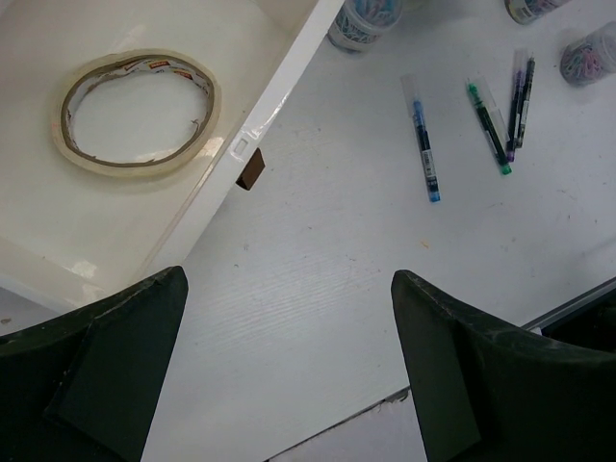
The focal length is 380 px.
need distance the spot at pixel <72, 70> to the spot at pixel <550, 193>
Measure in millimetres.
Approximately 529 mm
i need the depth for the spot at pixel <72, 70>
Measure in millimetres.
Approximately 234 mm
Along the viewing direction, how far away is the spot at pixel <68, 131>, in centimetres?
Approximately 22.8 cm
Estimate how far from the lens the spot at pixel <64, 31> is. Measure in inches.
Approximately 9.0 in
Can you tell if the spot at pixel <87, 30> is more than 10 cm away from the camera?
Yes
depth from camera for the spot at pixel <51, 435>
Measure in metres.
Approximately 0.074 m
